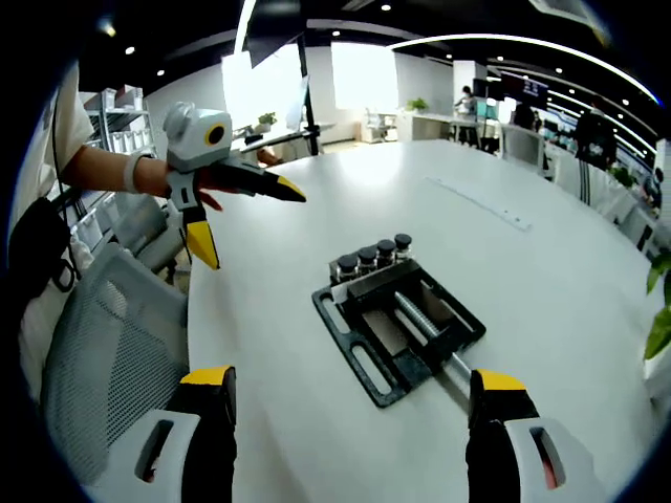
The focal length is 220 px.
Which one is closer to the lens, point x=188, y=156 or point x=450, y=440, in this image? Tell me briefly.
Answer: Should be point x=450, y=440.
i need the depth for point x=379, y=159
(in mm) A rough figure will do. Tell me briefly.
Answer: Around 699 mm.
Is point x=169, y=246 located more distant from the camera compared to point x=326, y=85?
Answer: no
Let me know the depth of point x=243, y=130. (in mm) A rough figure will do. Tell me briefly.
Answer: Depth: 3185 mm.
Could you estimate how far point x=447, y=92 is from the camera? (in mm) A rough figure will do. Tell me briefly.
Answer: About 3411 mm.
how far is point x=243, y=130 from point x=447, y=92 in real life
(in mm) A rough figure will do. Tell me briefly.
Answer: Around 4303 mm.
